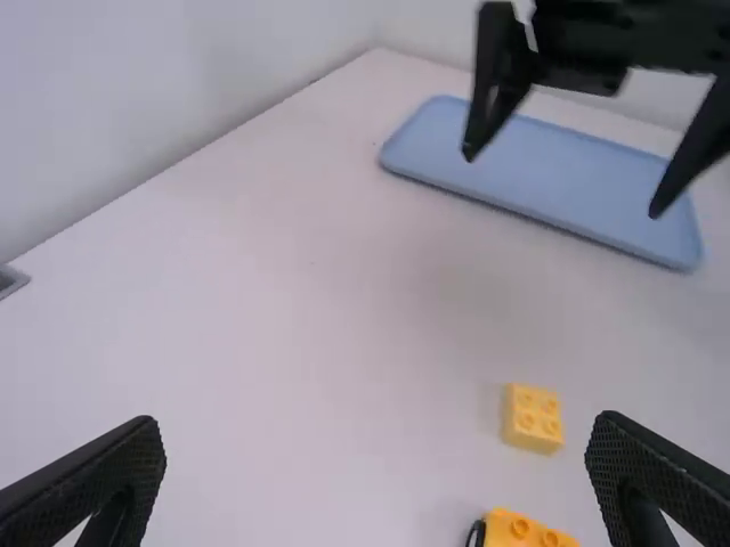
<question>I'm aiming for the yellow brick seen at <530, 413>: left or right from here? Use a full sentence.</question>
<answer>To reach the yellow brick seen at <530, 413>, the hand has to go right.</answer>
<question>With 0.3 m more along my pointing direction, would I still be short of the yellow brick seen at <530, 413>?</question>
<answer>Nope</answer>
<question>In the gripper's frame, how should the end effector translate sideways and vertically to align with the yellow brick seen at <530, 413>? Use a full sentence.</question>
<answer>Aligning the claw with the yellow brick seen at <530, 413> in gripper coordinates takes 0.103 m right and 0.137 m down.</answer>
